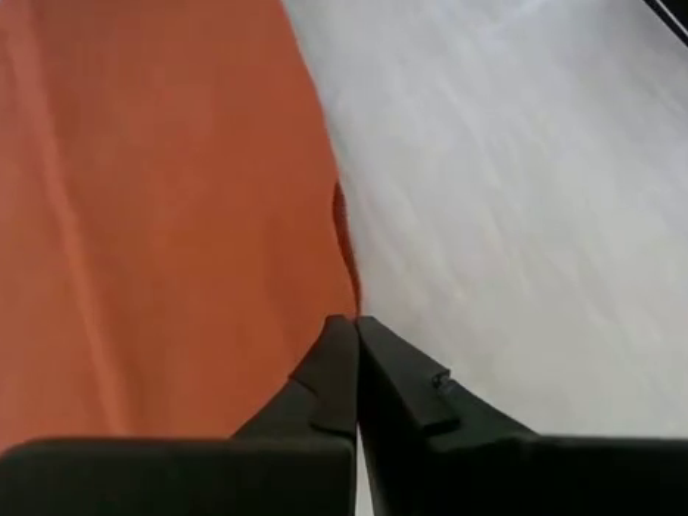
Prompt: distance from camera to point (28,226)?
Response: About 18.7 cm.

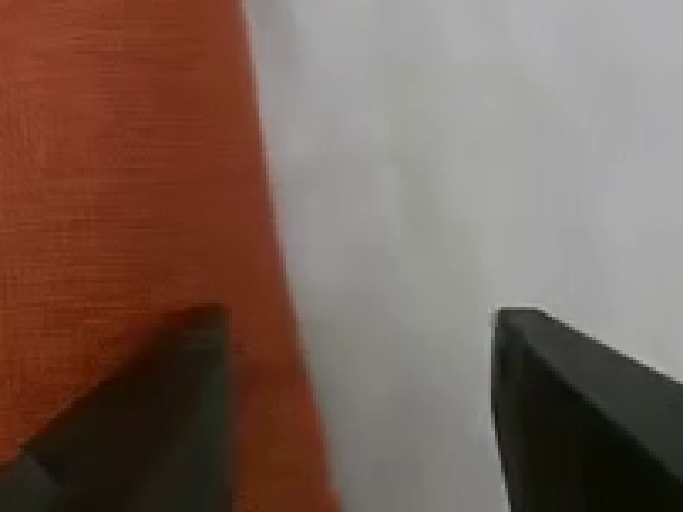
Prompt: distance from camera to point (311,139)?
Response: About 13.1 cm.

